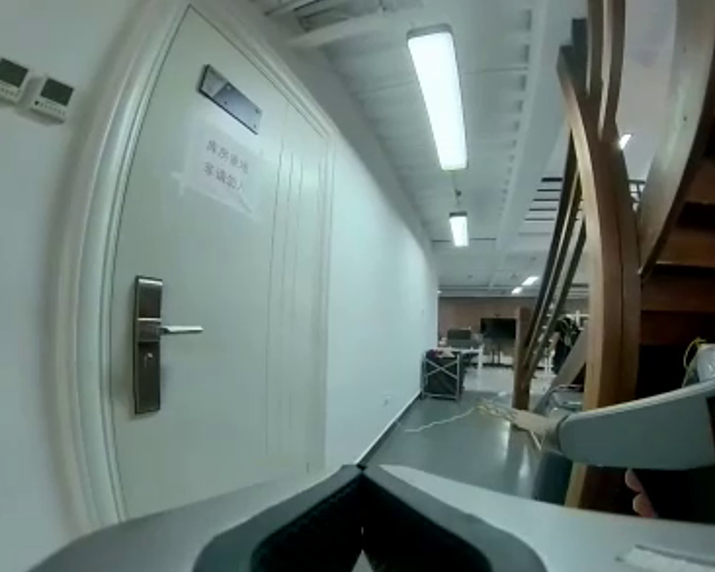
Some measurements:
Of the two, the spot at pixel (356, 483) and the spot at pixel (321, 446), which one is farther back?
the spot at pixel (321, 446)
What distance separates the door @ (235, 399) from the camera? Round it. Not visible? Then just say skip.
87 cm
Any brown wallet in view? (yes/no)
no
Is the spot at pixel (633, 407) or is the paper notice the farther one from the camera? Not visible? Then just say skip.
the paper notice
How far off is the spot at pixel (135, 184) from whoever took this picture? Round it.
60 cm
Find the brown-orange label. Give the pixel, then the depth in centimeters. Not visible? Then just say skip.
skip
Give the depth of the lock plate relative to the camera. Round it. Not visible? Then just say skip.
62 cm
